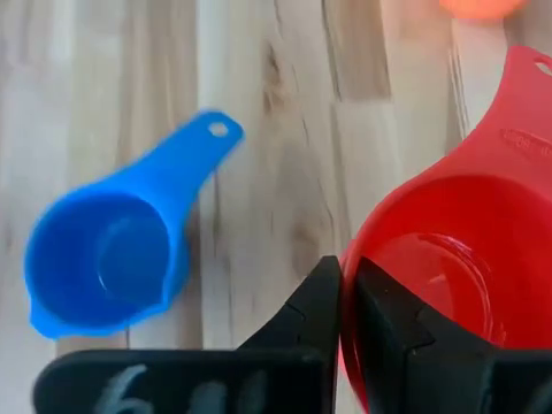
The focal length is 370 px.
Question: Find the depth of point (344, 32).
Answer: Approx. 26.4 centimeters.

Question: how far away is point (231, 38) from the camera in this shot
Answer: Approx. 27.0 centimeters.

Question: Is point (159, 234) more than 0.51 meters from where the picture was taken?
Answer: No.

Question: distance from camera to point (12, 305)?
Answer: Approx. 24.3 centimeters.

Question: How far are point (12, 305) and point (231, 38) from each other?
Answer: Approx. 22.4 centimeters.

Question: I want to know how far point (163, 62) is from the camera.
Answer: Approx. 27.0 centimeters.

